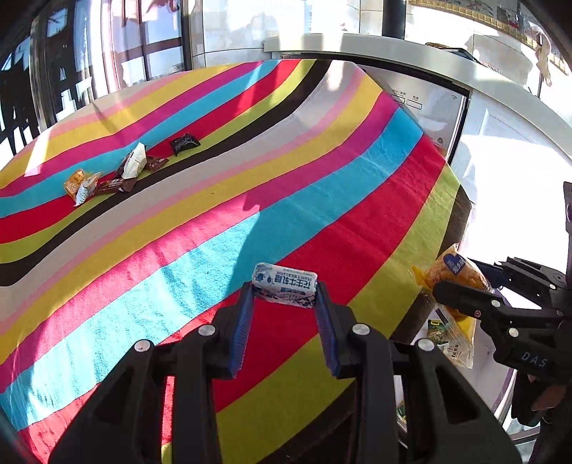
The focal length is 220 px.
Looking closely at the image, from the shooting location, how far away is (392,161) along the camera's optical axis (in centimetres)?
32.4

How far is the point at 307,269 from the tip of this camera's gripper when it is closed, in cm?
5.6

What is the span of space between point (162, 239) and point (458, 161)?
556 mm

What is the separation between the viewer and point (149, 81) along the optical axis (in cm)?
34.9

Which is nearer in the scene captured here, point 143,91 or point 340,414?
point 340,414

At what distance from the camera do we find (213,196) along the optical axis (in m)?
0.26

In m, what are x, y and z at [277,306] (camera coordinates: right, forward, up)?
(-0.006, 0.159, -0.054)

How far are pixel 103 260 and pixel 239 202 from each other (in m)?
0.18

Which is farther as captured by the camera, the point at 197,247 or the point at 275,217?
the point at 275,217

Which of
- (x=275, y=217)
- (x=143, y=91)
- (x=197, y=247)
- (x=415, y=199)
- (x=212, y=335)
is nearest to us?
(x=212, y=335)

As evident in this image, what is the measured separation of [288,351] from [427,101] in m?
0.45

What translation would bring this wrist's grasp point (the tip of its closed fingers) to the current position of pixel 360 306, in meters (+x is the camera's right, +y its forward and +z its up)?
(0.058, 0.027, -0.021)

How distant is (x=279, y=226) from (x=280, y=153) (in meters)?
0.17

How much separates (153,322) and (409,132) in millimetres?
453

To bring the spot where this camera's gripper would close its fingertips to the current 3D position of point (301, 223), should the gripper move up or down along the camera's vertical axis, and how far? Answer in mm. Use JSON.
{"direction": "up", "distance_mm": 46}

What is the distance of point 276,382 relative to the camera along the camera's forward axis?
118mm

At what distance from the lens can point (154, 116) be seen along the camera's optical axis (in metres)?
0.39

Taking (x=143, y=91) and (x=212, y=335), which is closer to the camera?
(x=212, y=335)

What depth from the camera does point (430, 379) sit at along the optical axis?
0.154ft

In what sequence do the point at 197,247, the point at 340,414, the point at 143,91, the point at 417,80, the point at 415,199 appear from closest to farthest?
the point at 340,414, the point at 197,247, the point at 415,199, the point at 417,80, the point at 143,91

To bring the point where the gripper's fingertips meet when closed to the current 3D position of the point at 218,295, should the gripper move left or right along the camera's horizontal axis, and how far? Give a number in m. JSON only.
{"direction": "left", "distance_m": 0.052}

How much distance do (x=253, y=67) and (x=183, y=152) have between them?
1.077 ft

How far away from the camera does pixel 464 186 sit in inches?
14.41

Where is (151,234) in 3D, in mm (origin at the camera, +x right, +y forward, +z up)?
(-148, 211, 0)

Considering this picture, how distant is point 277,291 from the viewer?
11.2 cm

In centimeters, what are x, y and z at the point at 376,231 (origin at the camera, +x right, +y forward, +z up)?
(9.5, 21.5, 0.3)

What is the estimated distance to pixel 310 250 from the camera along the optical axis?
197mm
